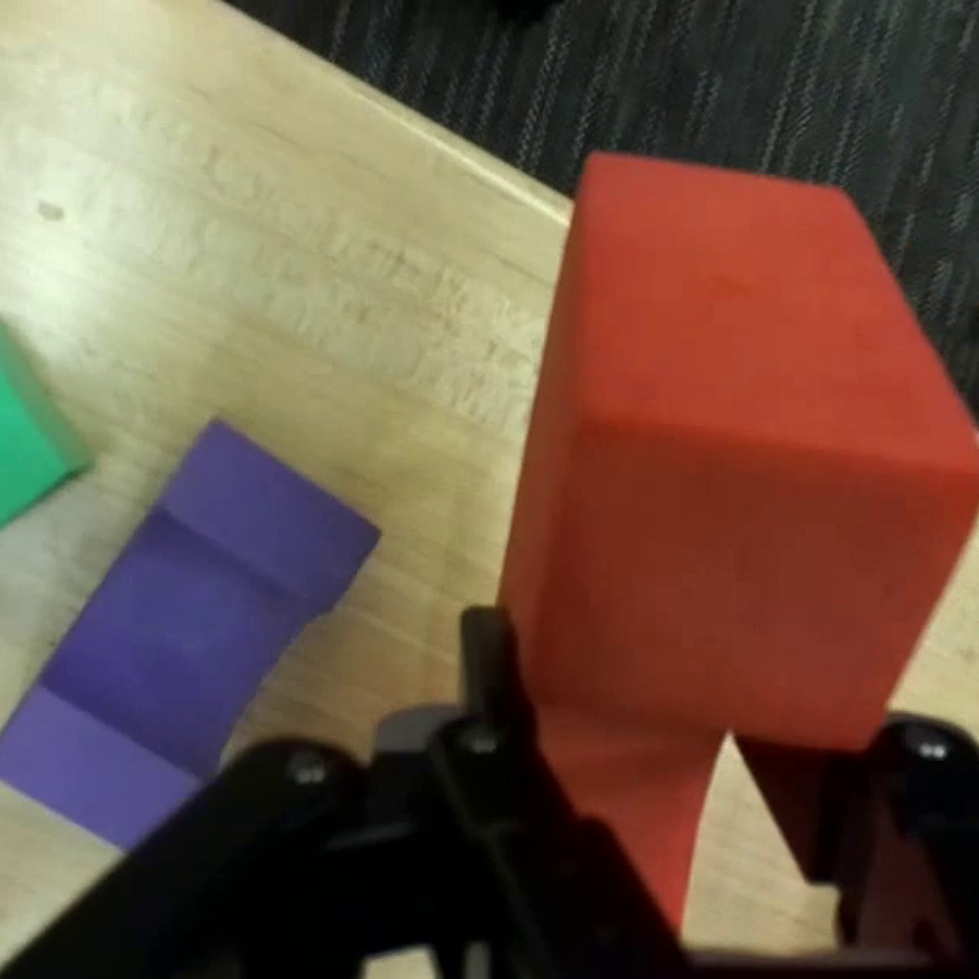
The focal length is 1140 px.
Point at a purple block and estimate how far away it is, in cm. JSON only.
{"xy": [248, 547], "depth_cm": 20.4}
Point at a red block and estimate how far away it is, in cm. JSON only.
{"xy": [753, 465], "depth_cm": 10.5}
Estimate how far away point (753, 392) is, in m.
0.110
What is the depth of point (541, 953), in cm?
8.6
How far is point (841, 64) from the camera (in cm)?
129.2
